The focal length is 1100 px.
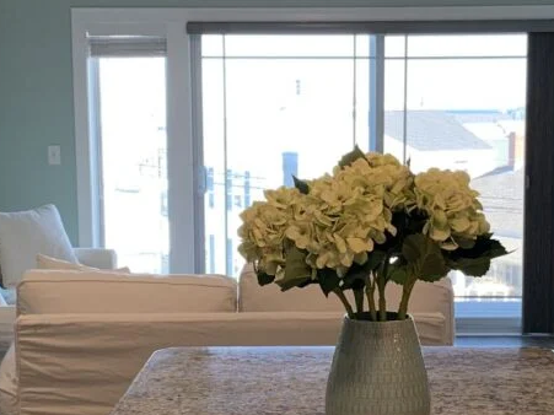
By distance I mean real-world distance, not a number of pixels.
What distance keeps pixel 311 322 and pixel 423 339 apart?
1.08ft

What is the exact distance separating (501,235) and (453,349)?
4667mm

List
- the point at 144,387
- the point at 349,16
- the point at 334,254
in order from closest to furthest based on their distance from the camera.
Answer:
1. the point at 334,254
2. the point at 144,387
3. the point at 349,16

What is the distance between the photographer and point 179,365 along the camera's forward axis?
2.27 metres

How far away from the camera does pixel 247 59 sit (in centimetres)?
703

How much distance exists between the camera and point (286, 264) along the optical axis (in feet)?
4.90

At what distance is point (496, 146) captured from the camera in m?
7.00

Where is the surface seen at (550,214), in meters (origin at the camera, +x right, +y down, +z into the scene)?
(1.74, 0.04, 6.96)

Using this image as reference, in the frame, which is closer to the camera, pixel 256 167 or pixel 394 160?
pixel 394 160

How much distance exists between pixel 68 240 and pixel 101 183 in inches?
25.9

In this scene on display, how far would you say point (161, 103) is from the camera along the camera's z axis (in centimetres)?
703

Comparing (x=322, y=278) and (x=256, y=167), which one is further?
(x=256, y=167)

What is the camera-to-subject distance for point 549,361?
7.47 ft

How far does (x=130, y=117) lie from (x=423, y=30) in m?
1.90

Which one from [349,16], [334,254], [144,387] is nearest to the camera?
[334,254]

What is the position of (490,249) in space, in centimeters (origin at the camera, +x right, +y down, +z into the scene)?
(30, 6, 154)

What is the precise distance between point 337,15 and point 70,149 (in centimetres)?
185

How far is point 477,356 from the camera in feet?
7.69

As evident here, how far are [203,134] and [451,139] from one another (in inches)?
62.1

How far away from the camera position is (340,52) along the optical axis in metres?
7.00

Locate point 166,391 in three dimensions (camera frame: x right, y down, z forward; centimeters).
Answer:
(-21, 34, 205)

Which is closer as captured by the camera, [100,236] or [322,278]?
[322,278]

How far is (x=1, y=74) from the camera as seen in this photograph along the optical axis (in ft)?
22.8
